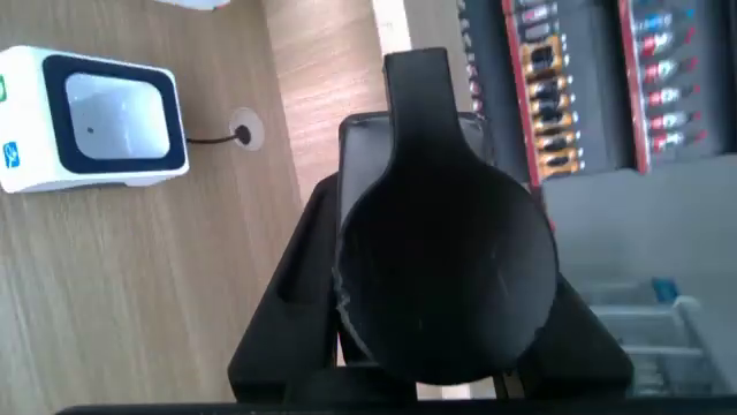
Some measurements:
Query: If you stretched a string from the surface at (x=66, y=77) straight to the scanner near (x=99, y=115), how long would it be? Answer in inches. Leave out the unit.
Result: 1.2
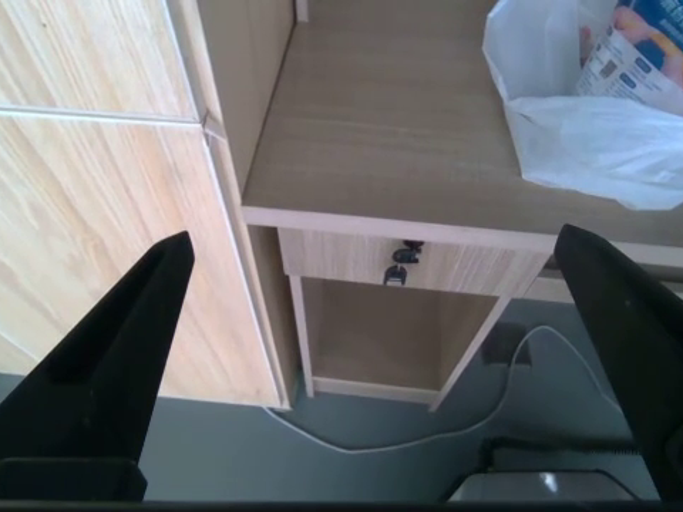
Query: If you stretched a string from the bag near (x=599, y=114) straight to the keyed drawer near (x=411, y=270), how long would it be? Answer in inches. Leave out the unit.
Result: 8.9
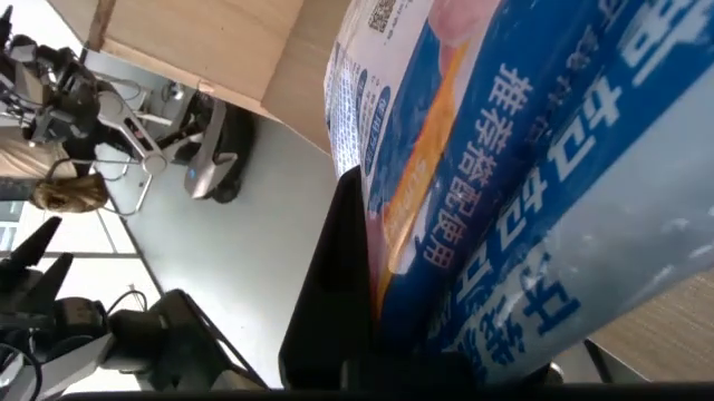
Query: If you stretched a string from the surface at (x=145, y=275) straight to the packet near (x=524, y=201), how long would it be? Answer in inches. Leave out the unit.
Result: 107.2
